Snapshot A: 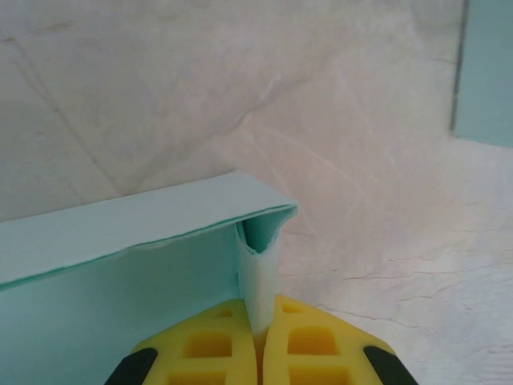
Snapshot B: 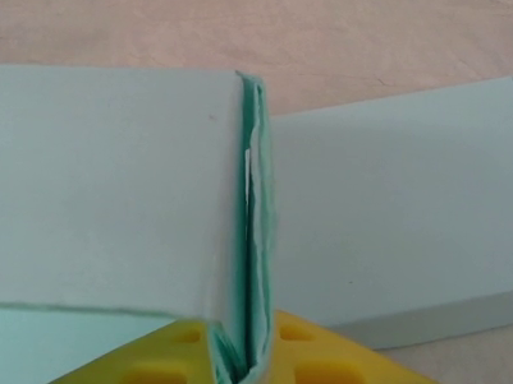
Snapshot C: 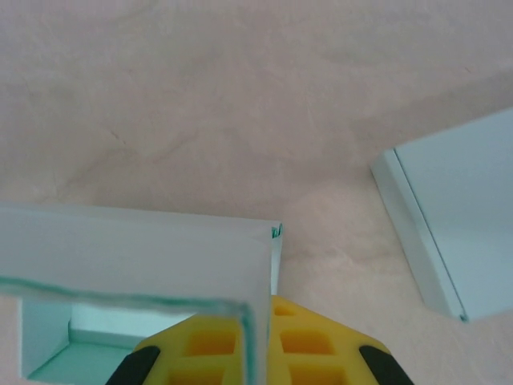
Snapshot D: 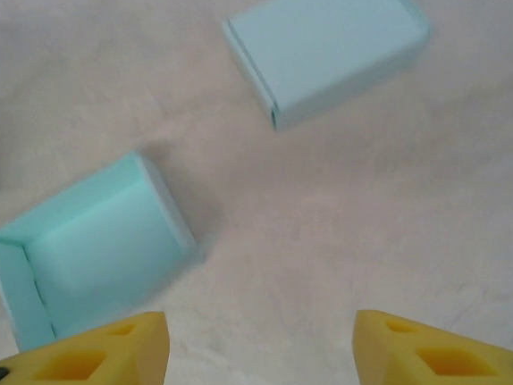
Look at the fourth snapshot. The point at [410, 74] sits 33.3 cm from the camera.
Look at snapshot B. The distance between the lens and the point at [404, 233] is 20.2 cm.
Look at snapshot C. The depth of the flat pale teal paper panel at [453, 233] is 17.4 cm.
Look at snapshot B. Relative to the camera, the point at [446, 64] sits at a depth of 31.2 cm.
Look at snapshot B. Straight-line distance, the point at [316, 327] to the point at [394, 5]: 31.4 cm.
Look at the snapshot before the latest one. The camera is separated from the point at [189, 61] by 26.1 cm.
